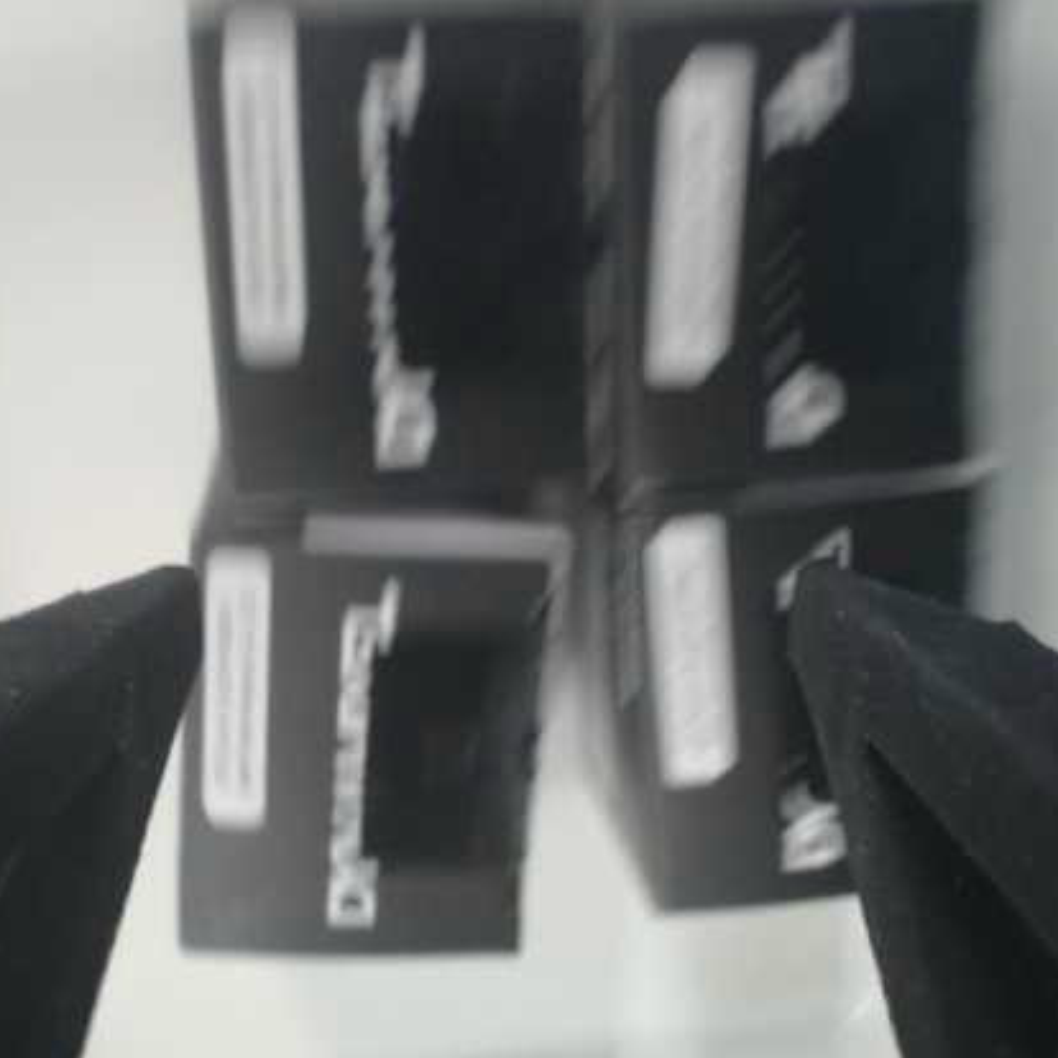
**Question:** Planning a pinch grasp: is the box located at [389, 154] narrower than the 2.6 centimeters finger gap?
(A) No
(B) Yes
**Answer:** A

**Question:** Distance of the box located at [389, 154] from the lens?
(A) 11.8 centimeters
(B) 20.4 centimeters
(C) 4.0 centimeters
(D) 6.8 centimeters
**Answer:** B

